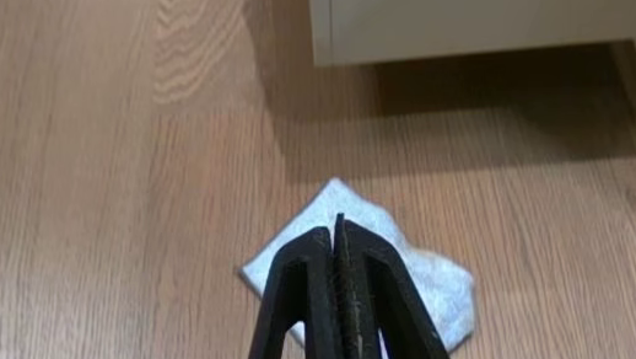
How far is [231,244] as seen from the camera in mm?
864

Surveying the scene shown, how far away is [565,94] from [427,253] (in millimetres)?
300

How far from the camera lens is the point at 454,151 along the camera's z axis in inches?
36.64

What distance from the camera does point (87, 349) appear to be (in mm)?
794

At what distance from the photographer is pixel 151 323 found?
80.9cm

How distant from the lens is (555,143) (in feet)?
3.083

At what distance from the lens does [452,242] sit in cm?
85.7

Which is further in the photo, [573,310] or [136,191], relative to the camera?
[136,191]

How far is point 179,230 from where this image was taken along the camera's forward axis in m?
0.878

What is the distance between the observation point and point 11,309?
82.6cm

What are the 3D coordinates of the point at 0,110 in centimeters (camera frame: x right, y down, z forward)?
(-40.7, -8.9, 99.2)

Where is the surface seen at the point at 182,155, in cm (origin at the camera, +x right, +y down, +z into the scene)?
(-16.6, -2.9, 94.3)

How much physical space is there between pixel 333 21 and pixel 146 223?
30.1 cm

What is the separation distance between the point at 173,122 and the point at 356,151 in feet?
0.748

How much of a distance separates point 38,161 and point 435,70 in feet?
1.637

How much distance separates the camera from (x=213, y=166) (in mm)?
931

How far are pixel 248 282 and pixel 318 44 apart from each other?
256 millimetres

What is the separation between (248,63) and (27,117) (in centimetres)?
28.7

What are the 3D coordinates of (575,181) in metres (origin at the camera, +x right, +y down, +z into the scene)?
(0.284, 0.003, 0.908)
